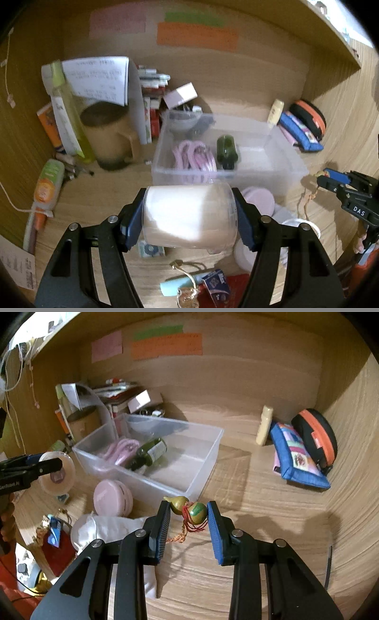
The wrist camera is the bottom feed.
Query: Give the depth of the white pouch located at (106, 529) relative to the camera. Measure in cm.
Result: In this image, the depth of the white pouch located at (106, 529) is roughly 13.8 cm.
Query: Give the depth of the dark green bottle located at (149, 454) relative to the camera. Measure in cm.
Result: In this image, the depth of the dark green bottle located at (149, 454) is roughly 26.2 cm.
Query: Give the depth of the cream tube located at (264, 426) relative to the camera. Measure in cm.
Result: In this image, the depth of the cream tube located at (264, 426) is roughly 30.3 cm.
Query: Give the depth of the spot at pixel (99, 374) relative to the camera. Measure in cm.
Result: In this image, the depth of the spot at pixel (99, 374) is roughly 36.2 cm.
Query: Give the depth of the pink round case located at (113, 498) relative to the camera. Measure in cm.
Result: In this image, the depth of the pink round case located at (113, 498) is roughly 17.6 cm.
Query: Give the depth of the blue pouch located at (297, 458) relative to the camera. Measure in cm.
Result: In this image, the depth of the blue pouch located at (297, 458) is roughly 21.0 cm.
